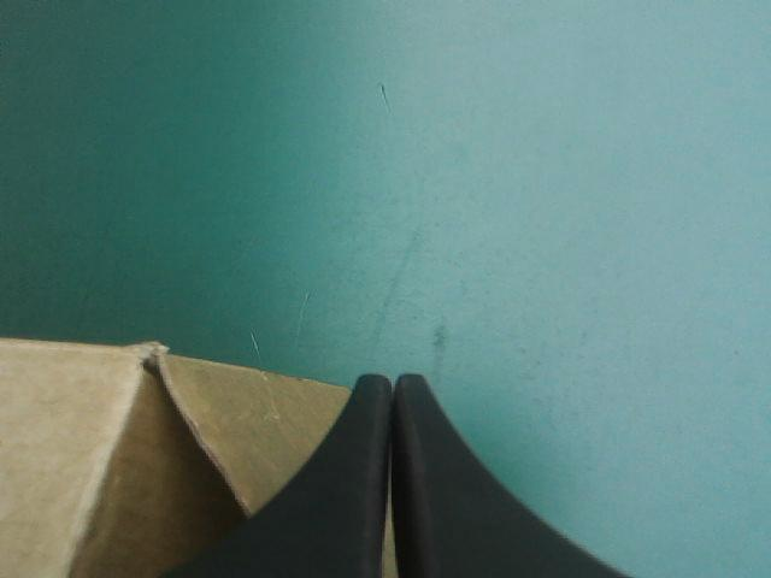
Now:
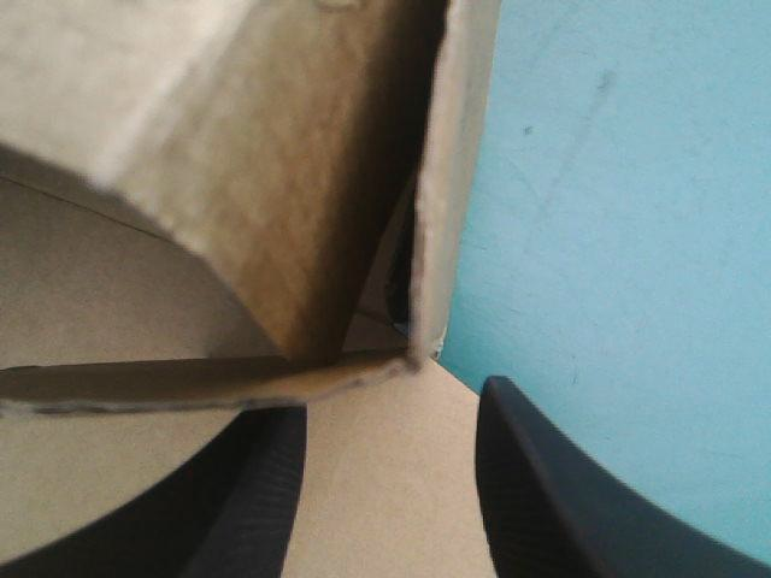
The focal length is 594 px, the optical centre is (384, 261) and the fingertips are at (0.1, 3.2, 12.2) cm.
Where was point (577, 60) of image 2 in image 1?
[411, 325]
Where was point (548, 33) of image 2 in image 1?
[382, 310]
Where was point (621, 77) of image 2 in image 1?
[450, 330]
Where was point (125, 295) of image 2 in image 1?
out of view
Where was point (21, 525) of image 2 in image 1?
out of view
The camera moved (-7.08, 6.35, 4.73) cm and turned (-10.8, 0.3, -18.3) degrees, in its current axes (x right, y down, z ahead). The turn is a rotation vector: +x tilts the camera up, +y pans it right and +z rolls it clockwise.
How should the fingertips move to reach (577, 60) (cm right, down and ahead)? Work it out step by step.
In image 1: (411, 325)
Lens distortion: small
Without the rotation = (411, 325) rotated by (10.8, -0.3, 18.3) degrees = (404, 219)
Disparity in x = 404 - 577 = -173 px
Pixels from centre = 404 - 384 = 20 px
Depth = (focal length * move right - pixels from centre * move ahead) / disparity = (594 * (-7.08) - 20 * 4.73) / (-173) = (-4205.52 - 94.6) / (-173) = -4300.12 / (-173) = 24.9 cm
Right of the camera ≈ 8.0 cm
Down from the camera ≈ -8.3 cm
Offset = (right, down, depth) - fingertips = (8.0, -8.3, 24.9) - (0.1, 3.2, 12.2) = (7.9, -11.5, 12.7) cm
Between the fingers? no
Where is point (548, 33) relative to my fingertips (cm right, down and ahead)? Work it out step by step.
In image 1: (382, 310)
Lens distortion: small
Without the rotation = (382, 310) rotated by (10.8, -0.3, 18.3) degrees = (381, 196)
Disparity in x = 381 - 548 = -167 px
Pixels from centre = 381 - 384 = -3 px
Depth = (focal length * move right - pixels from centre * move ahead) / disparity = (594 * (-7.08) - (-3) * 4.73) / (-167) = (-4205.52 - (-14.19)) / (-167) = -4191.33 / (-167) = 25.1 cm
Right of the camera = (x - centre x) * depth / focal length = (548 - 384) * 25.1 / 594 = 6.9 cm
Down from the camera = (y - centre y) * depth / focal length = (33 - 261) * 25.1 / 594 = -9.6 cm
Offset = (right, down, depth) - fingertips = (6.9, -9.6, 25.1) - (0.1, 3.2, 12.2) = (6.8, -12.8, 12.9) cm
Between the fingers? no
